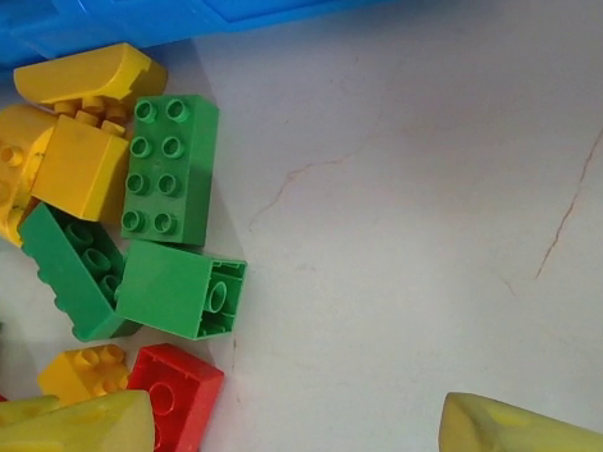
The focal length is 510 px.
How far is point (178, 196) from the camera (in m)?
0.210
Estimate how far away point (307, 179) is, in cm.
21.2
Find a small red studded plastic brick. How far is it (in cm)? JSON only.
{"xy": [183, 384], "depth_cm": 19.7}
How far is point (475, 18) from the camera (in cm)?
19.5
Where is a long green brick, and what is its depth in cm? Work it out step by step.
Position in the image: (183, 293)
Opposite edges: (123, 280), (237, 304)
Apparent span = sqrt((237 - 123)^2 + (304 - 280)^2) = 116 px
Real span ≈ 4.7 cm
Depth = focal length * real span / apparent span = 510 * 4.7 / 116 = 20.7 cm
